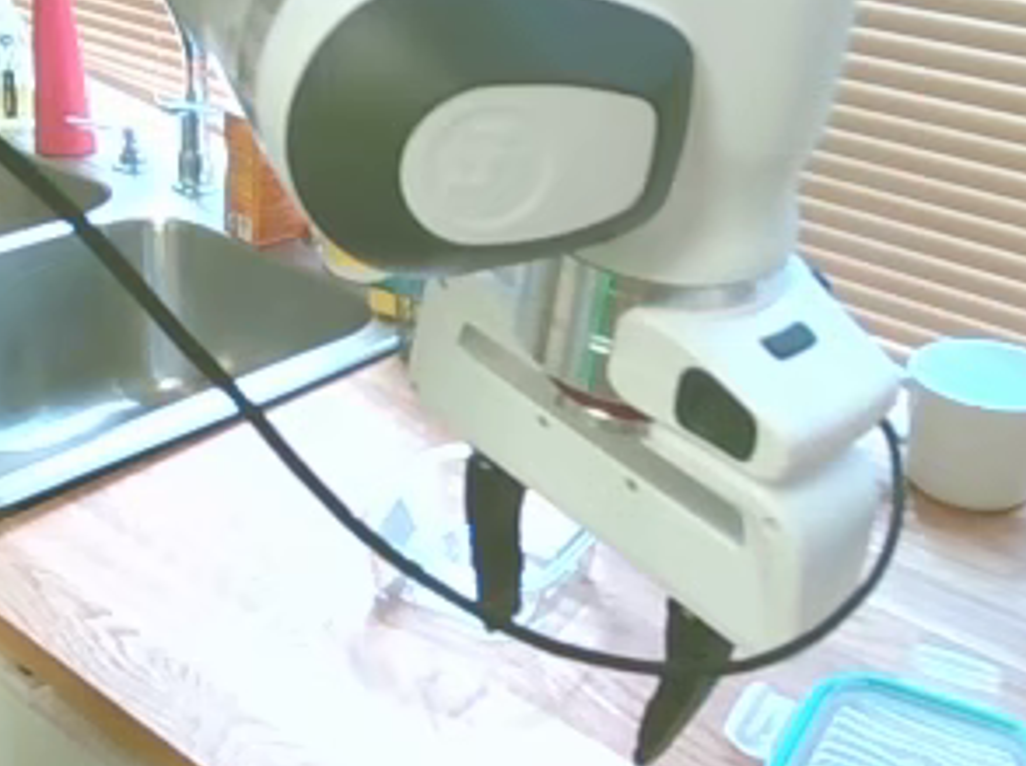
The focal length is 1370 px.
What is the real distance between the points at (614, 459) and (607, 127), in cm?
15.5
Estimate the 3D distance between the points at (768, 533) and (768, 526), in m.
0.003
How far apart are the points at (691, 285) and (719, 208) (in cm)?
2.5
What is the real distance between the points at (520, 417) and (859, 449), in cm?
12.9
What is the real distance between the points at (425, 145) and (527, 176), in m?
0.03
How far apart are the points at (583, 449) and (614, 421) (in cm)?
3.3
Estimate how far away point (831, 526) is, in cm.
43.2
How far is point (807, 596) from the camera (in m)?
0.44
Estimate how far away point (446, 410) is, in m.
0.55
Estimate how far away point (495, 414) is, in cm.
52.4
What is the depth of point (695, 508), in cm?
46.0
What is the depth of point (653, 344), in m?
0.42
